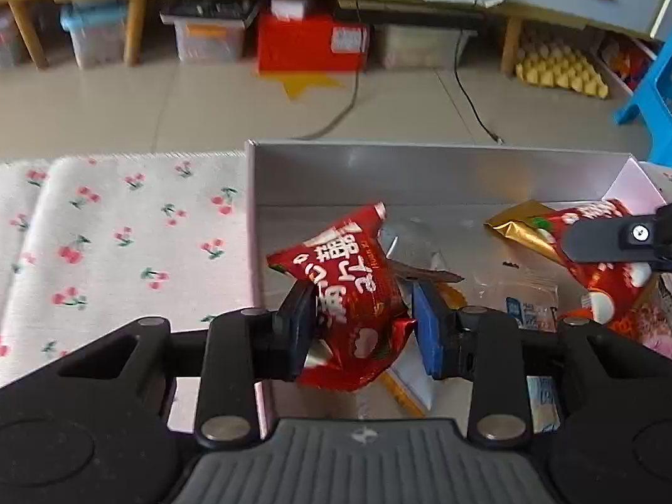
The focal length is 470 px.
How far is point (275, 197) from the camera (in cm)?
24.1
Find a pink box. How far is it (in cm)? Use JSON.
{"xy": [254, 232], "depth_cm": 18.1}
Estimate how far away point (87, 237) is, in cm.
21.3
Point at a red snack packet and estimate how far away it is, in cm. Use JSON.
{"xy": [351, 295], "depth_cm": 14.1}
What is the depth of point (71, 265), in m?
0.200
